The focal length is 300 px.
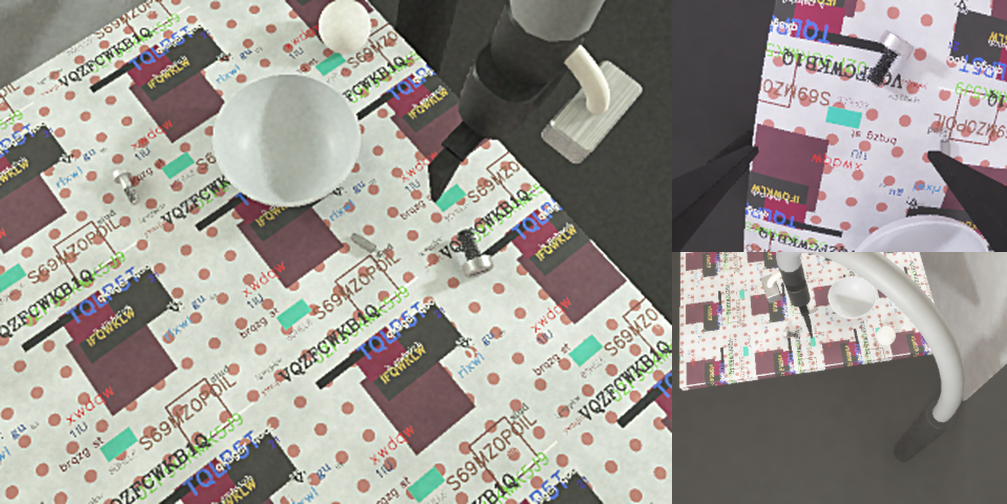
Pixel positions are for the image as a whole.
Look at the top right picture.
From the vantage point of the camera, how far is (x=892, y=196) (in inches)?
11.87

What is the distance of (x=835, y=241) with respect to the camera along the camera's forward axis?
32.3 cm

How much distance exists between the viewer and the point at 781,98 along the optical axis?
281 millimetres

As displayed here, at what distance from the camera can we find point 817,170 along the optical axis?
29.9 cm

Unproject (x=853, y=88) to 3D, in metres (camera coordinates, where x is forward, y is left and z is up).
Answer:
(0.273, -0.013, 0.035)

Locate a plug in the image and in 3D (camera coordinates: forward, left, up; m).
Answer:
[944, 143], at (0.272, -0.099, -0.019)

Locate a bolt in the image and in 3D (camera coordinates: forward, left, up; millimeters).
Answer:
(889, 55), at (242, -43, 59)

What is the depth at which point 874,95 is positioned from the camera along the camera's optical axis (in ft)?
0.898

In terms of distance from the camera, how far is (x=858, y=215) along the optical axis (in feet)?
1.019

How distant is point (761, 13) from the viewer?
85.8 centimetres

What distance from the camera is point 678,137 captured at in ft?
3.290
